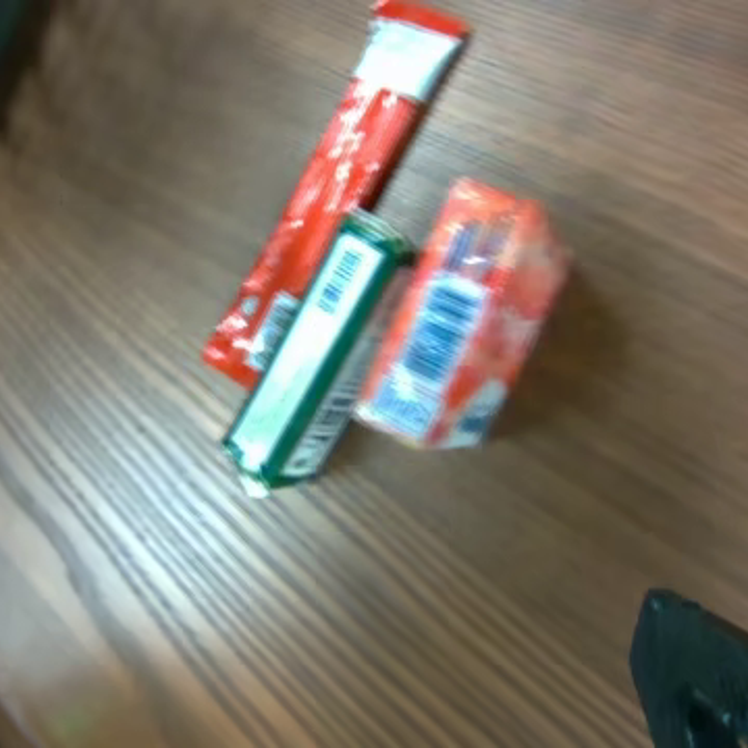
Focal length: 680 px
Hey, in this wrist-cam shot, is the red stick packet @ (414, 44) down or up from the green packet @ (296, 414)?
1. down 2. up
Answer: 2.
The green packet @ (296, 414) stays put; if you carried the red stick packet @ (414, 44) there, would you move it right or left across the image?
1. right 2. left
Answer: 2.
